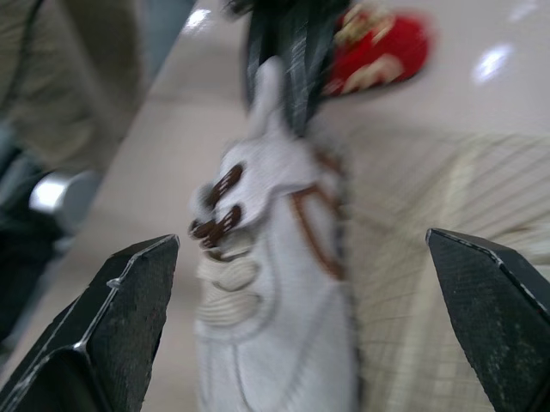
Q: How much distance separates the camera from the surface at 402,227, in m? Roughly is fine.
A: 0.28
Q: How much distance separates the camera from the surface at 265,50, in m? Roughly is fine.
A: 0.15
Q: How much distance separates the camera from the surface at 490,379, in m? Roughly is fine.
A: 0.07
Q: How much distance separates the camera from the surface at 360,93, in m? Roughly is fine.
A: 0.35
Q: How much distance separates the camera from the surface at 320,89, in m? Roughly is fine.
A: 0.14
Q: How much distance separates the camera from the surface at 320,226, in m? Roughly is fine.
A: 0.13
